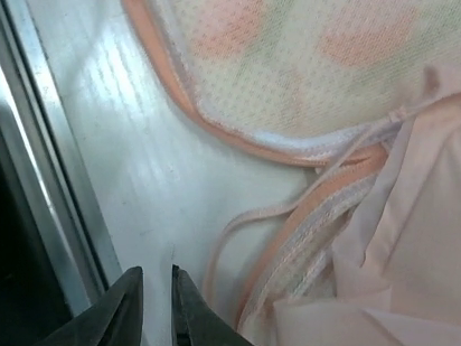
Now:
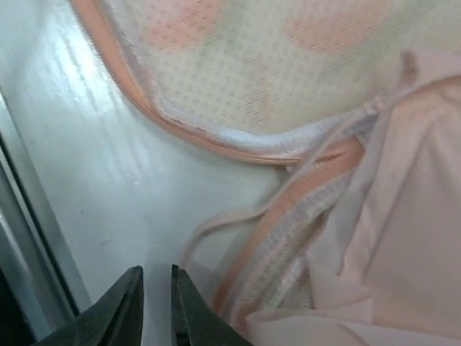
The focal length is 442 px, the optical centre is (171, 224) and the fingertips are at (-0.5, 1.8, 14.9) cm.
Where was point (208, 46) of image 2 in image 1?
[248, 58]
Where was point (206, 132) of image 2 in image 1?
[243, 134]
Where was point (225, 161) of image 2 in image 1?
[259, 162]
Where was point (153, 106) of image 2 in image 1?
[196, 109]
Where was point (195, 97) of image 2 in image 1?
[234, 103]
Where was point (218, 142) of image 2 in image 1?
[254, 143]
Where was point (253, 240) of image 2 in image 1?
[282, 234]
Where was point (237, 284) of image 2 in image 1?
[266, 274]
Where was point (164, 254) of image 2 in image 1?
[198, 244]
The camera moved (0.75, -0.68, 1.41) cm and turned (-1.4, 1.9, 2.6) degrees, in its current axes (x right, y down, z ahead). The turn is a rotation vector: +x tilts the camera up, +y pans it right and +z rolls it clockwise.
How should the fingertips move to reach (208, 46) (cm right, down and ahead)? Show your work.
In image 1: (248, 58)
Lens distortion: small
With the camera's turn undone = (248, 58) rotated by (1.4, -1.9, -2.6) degrees = (226, 43)
Parallax in x = 226 − 208 = 18 px
Pixels from centre = 226 − 171 = 55 px
Depth = (focal length × move right − pixels from centre × move ahead) ÷ parallax = (442 × 0.75 − 55 × 1.41) ÷ 18 = (331.5 − 77.55) ÷ 18 = 253.95 ÷ 18 = 14.1 cm
Right of the camera = (x − centre x) × depth ÷ focal length = (208 − 171) × 14.1 ÷ 442 = 1.2 cm
Down from the camera = (y − centre y) × depth ÷ focal length = (46 − 224) × 14.1 ÷ 442 = -5.7 cm
Offset = (right, down, depth) − fingertips = (1.2, -5.7, 14.1) − (-0.5, 1.8, 14.9) = (1.7, -7.5, -0.8) cm
Between the fingers? no
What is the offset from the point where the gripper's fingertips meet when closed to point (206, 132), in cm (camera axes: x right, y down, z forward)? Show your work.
In image 1: (243, 134)
Lens distortion: small
With the camera's turn undone = (243, 134) rotated by (1.4, -1.9, -2.6) degrees = (224, 120)
Parallax in x = 224 − 206 = 18 px
Pixels from centre = 224 − 171 = 53 px
Depth = (focal length × move right − pixels from centre × move ahead) ÷ parallax = (442 × 0.75 − 53 × 1.41) ÷ 18 = (331.5 − 74.73) ÷ 18 = 256.77 ÷ 18 = 14.3 cm
Right of the camera = (x − centre x) × depth ÷ focal length = (206 − 171) × 14.3 ÷ 442 = 1.1 cm
Down from the camera = (y − centre y) × depth ÷ focal length = (132 − 224) × 14.3 ÷ 442 = -3.0 cm
Offset = (right, down, depth) − fingertips = (1.1, -3.0, 14.3) − (-0.5, 1.8, 14.9) = (1.6, -4.8, -0.6) cm
Between the fingers? no
